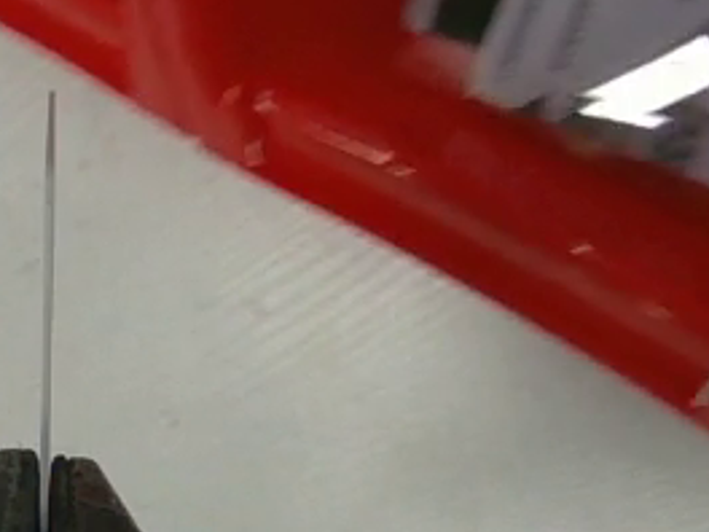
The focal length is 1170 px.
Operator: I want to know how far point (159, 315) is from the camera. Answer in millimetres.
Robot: 288 millimetres
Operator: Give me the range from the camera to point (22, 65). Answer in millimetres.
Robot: 295 millimetres
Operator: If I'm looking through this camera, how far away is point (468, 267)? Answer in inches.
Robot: 8.6 inches
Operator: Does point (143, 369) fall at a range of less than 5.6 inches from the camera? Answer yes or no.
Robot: no
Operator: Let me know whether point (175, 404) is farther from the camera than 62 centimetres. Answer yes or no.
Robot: no
